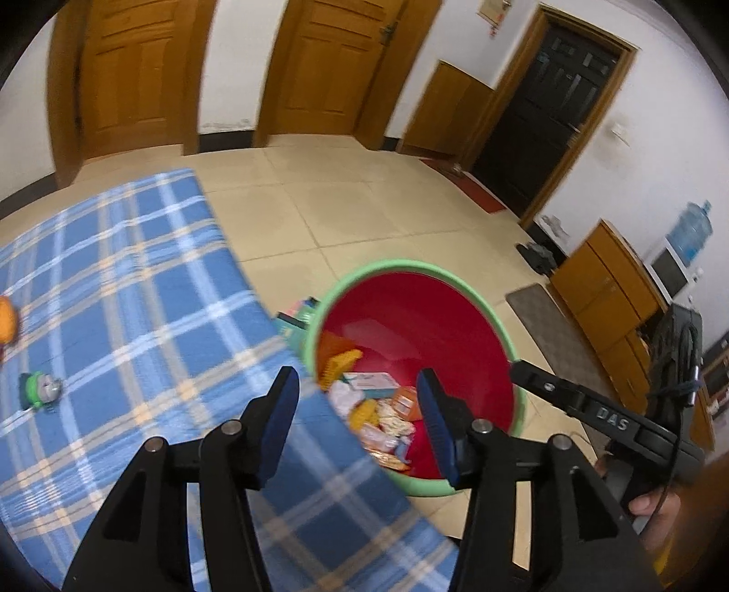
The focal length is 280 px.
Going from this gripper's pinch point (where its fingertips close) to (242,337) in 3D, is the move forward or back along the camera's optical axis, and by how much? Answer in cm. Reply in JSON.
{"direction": "forward", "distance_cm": 5.7}

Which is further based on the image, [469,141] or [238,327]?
[469,141]

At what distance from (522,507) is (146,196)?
1244mm

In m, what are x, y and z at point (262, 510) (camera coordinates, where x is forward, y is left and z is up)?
(0.122, 0.058, -0.122)

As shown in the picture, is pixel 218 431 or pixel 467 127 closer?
pixel 218 431

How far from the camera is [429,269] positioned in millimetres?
319

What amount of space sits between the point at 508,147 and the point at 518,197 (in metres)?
0.481

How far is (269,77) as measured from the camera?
1139mm

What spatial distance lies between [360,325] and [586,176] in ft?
7.182

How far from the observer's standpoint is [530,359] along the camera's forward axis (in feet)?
3.551

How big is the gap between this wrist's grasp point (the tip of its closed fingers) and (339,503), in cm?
9.0

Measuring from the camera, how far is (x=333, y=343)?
1.244ft

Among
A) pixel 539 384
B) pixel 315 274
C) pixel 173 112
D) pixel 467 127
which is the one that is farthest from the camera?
pixel 467 127

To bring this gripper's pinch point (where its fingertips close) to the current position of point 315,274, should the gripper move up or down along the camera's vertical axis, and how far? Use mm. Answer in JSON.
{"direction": "up", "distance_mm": 131}

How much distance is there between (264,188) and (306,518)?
1375mm

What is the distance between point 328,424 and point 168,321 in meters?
0.139

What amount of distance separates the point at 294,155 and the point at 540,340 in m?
1.730

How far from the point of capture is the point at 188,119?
108.9 centimetres

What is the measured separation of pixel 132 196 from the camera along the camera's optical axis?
0.234 m

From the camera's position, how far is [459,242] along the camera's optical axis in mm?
1477

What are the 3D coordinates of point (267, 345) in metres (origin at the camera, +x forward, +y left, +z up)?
(0.190, 0.067, -0.032)

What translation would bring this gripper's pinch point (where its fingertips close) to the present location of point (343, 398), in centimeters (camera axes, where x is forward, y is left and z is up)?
(26.4, 2.7, -10.8)

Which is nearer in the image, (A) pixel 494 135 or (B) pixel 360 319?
(B) pixel 360 319

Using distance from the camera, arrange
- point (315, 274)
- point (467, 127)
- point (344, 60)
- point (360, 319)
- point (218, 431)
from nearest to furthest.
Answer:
point (218, 431), point (360, 319), point (315, 274), point (344, 60), point (467, 127)

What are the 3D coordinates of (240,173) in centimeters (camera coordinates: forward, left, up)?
(126.5, 63.5, 67.0)

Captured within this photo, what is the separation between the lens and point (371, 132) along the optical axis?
1877mm

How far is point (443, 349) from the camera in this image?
395 mm
